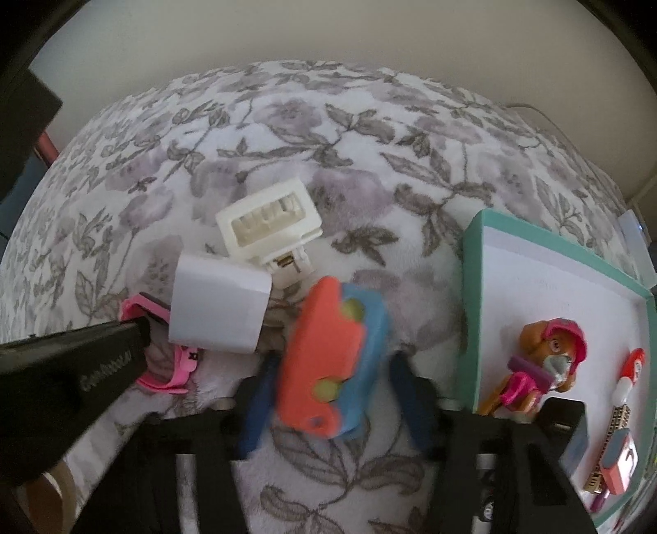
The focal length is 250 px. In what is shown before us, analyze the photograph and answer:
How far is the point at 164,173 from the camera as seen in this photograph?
176mm

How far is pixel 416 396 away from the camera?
82 millimetres

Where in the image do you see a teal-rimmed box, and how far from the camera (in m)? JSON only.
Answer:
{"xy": [472, 287], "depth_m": 0.117}

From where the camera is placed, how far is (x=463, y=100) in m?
0.224

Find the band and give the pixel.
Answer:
(164, 378)

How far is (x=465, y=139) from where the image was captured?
18.6 cm

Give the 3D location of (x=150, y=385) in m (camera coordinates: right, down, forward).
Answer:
(-0.105, 0.055, 0.109)

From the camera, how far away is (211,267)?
3.51 inches

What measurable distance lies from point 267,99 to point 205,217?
167 mm

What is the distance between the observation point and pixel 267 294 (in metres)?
0.101

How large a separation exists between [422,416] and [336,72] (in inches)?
14.58

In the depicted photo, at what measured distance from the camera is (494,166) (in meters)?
0.173

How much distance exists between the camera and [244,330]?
10.0 centimetres

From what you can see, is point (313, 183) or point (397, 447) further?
point (313, 183)

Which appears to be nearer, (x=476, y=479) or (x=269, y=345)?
(x=476, y=479)

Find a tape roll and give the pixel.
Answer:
(45, 497)

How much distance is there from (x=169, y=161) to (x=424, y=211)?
0.752ft

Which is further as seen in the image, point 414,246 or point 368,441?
point 414,246

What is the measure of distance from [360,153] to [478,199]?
97 millimetres

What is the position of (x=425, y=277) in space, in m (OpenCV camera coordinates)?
(0.053, -0.007, 0.138)
